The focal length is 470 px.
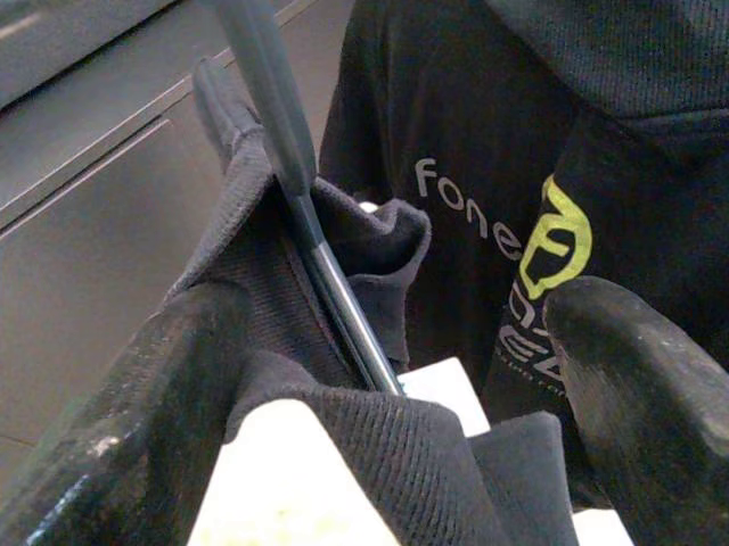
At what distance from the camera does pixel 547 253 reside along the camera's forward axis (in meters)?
0.250

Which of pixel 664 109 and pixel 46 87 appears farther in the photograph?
pixel 46 87

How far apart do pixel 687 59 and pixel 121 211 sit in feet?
1.738

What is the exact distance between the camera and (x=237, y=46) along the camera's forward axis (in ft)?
0.246

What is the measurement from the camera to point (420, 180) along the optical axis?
321 millimetres

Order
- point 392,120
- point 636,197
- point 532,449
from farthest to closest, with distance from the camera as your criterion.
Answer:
point 392,120 > point 636,197 > point 532,449

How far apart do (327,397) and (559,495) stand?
55 millimetres

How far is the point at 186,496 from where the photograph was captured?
0.219 ft

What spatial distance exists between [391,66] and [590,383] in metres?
0.253

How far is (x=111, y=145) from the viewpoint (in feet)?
1.552

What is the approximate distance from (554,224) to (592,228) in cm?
2.1

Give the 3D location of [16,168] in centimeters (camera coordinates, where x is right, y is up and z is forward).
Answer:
(-35.7, 10.0, 45.8)

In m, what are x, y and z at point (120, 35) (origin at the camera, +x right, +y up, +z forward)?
(-0.323, 0.298, 0.586)

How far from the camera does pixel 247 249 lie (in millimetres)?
105

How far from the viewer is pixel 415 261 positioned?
139 millimetres

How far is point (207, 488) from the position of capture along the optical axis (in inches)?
2.91

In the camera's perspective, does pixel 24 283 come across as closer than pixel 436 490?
No
